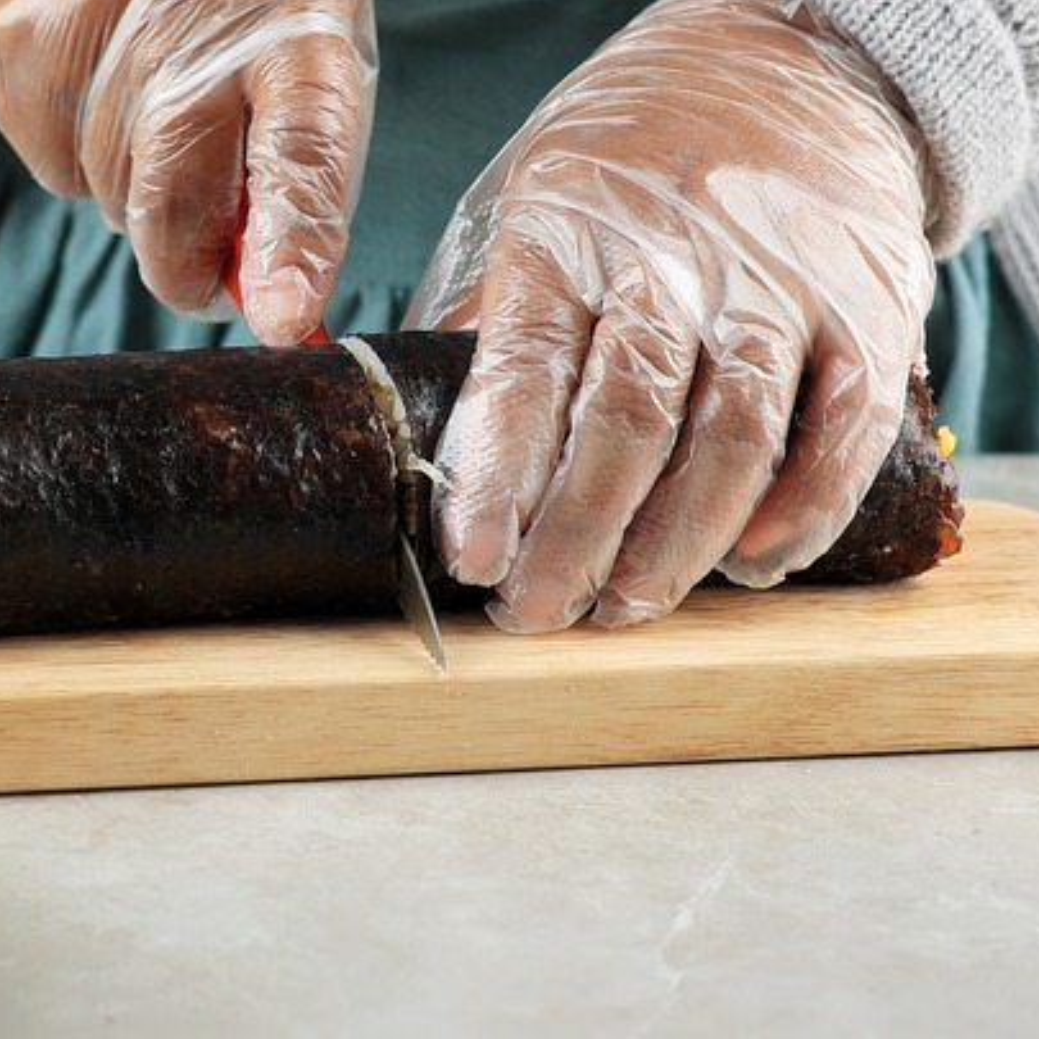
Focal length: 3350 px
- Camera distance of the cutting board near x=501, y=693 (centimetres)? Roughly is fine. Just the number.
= 56
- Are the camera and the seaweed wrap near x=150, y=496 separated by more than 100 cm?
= No
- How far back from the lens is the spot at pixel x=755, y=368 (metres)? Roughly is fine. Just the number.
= 0.58
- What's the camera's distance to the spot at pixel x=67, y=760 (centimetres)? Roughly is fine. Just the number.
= 55
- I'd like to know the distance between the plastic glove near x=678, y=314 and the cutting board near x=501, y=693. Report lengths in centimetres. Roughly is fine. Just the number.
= 8
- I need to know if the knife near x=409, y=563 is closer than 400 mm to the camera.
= No
